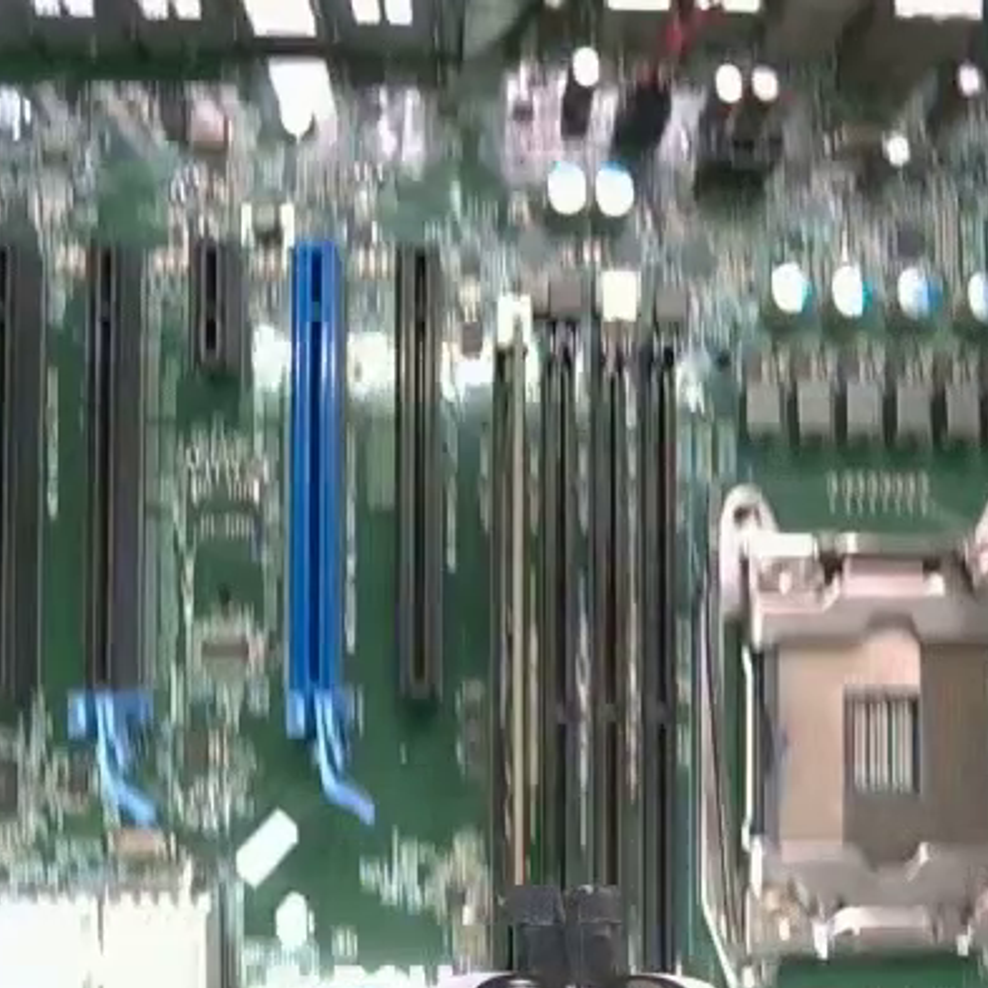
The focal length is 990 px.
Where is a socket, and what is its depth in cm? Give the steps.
Position in the image: (888, 745)
Edges: (885, 536), (895, 955)
Size in pixels = √((895 − 885)² + (955 − 536)²) = 419 px
True size ≈ 8.6 cm
Depth = focal length × true size / size in pixels = 990 × 8.6 / 419 = 20.3 cm
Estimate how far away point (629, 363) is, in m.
0.201
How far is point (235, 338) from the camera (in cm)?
19.9
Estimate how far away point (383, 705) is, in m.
0.202
